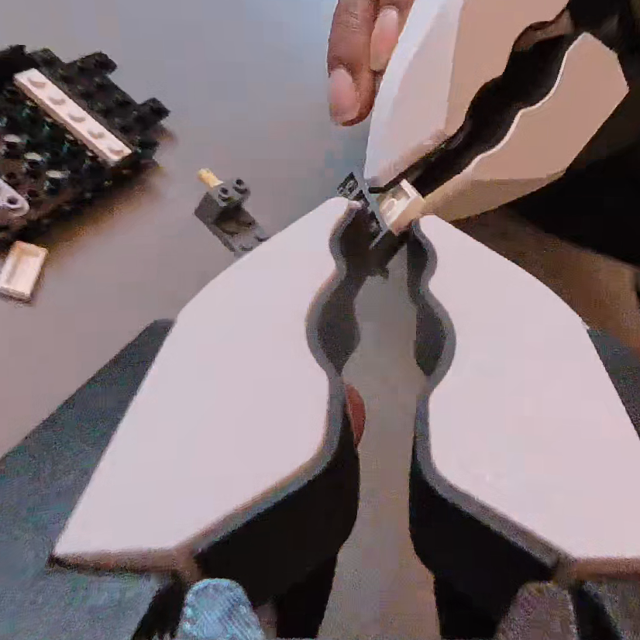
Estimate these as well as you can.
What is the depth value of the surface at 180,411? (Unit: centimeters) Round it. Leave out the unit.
8
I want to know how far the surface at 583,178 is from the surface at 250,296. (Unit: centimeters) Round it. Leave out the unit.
30
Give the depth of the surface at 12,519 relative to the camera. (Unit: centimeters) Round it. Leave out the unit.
7
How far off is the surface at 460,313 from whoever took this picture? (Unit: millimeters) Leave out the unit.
95
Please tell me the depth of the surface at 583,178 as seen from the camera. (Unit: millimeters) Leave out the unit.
337
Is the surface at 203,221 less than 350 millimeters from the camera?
yes
